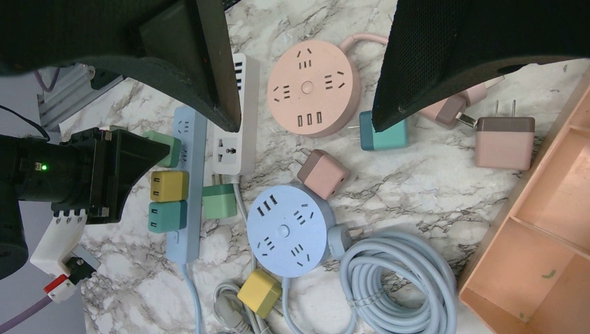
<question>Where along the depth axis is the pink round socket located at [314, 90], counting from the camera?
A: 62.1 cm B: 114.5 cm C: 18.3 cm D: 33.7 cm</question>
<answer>D</answer>
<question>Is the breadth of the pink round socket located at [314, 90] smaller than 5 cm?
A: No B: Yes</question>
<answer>A</answer>
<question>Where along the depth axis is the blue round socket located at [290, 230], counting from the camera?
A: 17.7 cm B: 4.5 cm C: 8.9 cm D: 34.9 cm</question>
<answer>D</answer>
